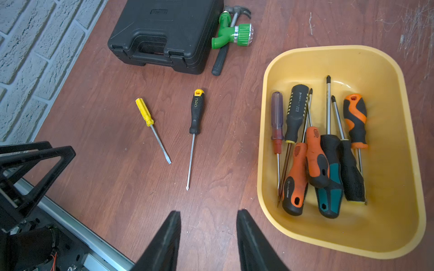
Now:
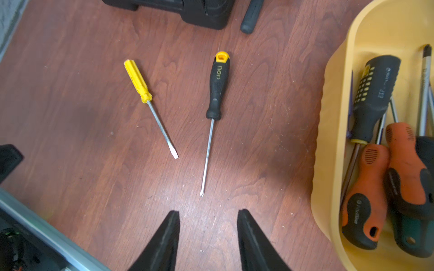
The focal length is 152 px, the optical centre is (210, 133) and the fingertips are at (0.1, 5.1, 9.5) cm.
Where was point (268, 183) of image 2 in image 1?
[234, 176]
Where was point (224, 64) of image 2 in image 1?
[199, 97]
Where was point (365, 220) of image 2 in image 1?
[292, 194]
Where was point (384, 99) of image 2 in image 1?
[299, 112]
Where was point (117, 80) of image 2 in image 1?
[130, 112]
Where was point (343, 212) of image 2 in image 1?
[282, 191]
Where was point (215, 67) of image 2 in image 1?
[194, 99]
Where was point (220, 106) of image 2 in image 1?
[199, 125]
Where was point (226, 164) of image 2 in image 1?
[204, 165]
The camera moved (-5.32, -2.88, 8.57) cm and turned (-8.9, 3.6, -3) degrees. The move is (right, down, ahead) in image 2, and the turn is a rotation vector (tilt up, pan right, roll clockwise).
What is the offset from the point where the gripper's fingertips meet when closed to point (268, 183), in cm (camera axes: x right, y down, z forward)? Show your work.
Same point in image 1: (234, 176)
Lens distortion: small
Corrected for the turn = (234, 176) rotated by (8.9, -3.6, 3) degrees = (222, 152)
Disparity in x = 222 - 268 = -46 px
Pixels from centre = 222 - 210 = 12 px
Depth = (focal length * move right - pixels from centre * move ahead) / disparity = (152 * (-5.32) - 12 * 8.57) / (-46) = (-808.64 - 102.84) / (-46) = -911.48 / (-46) = 19.8 cm
Right of the camera ~ 7.6 cm
Down from the camera ~ 6.1 cm
From the fingertips = (right, down, depth) - fingertips = (7.6, 6.1, 19.8) - (0.1, 5.1, 9.5) = (7.5, 1.0, 10.3) cm
If I closed now, would that point be between the fingertips? no
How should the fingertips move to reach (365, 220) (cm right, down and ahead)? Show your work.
Same point in image 1: (292, 194)
Lens distortion: small
Corrected for the turn = (292, 194) rotated by (8.9, -3.6, 3) degrees = (274, 170)
Disparity in x = 274 - 365 = -91 px
Pixels from centre = 274 - 210 = 64 px
Depth = (focal length * move right - pixels from centre * move ahead) / disparity = (152 * (-5.32) - 64 * 8.57) / (-91) = (-808.64 - 548.48) / (-91) = -1357.12 / (-91) = 14.9 cm
Right of the camera ~ 15.3 cm
Down from the camera ~ 8.0 cm
From the fingertips = (right, down, depth) - fingertips = (15.3, 8.0, 14.9) - (0.1, 5.1, 9.5) = (15.2, 2.9, 5.4) cm
If I closed now, would that point be between the fingertips? no
